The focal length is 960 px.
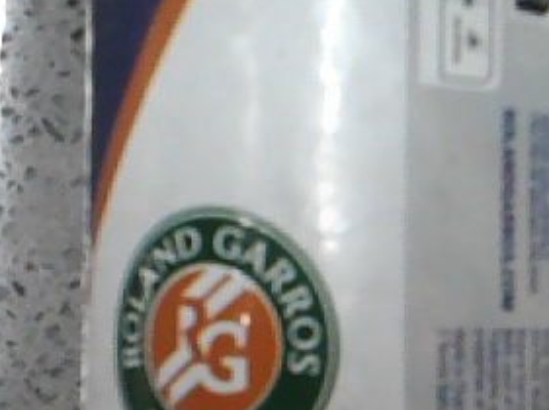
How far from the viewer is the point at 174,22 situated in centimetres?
9.4

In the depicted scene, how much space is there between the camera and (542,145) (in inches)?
3.76

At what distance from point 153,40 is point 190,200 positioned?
1.6 centimetres

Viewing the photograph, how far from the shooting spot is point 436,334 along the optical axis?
8.8 cm

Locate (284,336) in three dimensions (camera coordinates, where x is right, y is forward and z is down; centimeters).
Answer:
(0.1, 8.8, 1.2)

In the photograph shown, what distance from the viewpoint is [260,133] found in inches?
3.53

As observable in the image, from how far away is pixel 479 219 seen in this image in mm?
91

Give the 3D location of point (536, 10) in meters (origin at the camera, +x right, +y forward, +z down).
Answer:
(0.026, 0.096, -0.020)

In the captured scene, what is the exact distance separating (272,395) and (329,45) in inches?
1.28

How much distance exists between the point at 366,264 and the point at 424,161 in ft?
0.04

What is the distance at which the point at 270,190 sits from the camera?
8.9 cm

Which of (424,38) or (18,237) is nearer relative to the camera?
(424,38)

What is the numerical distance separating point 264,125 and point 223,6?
0.01 metres

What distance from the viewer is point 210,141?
92mm

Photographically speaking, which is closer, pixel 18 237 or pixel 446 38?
pixel 446 38

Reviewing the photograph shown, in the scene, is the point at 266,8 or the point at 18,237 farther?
the point at 18,237

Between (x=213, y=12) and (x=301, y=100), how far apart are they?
0.01 m

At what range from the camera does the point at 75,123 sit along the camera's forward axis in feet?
0.57

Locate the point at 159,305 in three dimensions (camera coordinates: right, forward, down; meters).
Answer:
(-0.011, 0.093, 0.010)

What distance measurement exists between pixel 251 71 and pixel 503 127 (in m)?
0.03

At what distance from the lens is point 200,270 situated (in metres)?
0.09
